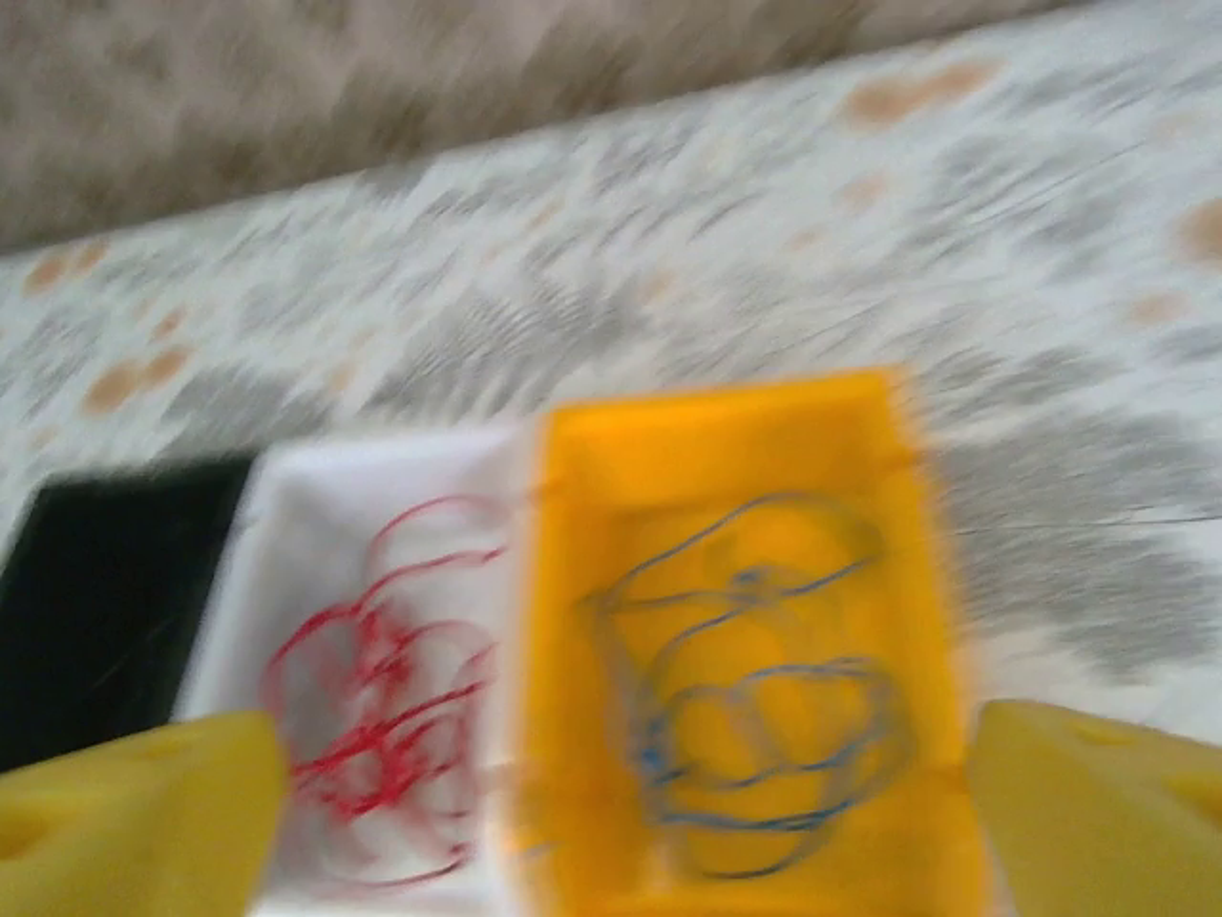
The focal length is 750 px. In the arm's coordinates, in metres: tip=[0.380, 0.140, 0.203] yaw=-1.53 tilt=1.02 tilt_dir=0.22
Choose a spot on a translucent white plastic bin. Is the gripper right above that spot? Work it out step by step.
Translucent white plastic bin: at (316, 501)
Where the gripper would land: (786, 849)
Error right in the image ≈ -0.160 m
Error up in the image ≈ 0.125 m
Image right, in the arm's axes = (cos(yaw), sin(yaw)) = (cos(-1.53), sin(-1.53)) = (0.041, -0.999)
Image up, in the arm's axes = (-sin(yaw), cos(yaw)) = (0.999, 0.041)
Move = error right × image right + error up × image up = -0.160 × (0.041, -0.999) + 0.125 × (0.999, 0.041) = (0.118, 0.165) m
Goal = tip + move = (0.380, 0.140) + (0.118, 0.165) = (0.498, 0.305) m
Length of the move = √(0.118² + 0.165²) = 0.203 m
Lined up (within 0.02 m)? 0.203 ≥ 0.02, so no
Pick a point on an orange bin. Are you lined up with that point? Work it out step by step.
Orange bin: at (638, 736)
Where the gripper would land: (786, 849)
Error right in the image ≈ -0.047 m
Error up in the image ≈ 0.039 m
Image right, in the arm's axes = (cos(yaw), sin(yaw)) = (cos(-1.53), sin(-1.53)) = (0.041, -0.999)
Image up, in the arm's axes = (-sin(yaw), cos(yaw)) = (0.999, 0.041)
Move = error right × image right + error up × image up = -0.047 × (0.041, -0.999) + 0.039 × (0.999, 0.041) = (0.037, 0.049) m
Goal = tip + move = (0.380, 0.140) + (0.037, 0.049) = (0.417, 0.189) m
Length of the move = √(0.037² + 0.049²) = 0.061 m
Lined up (within 0.02 m)? 0.061 ≥ 0.02, so no
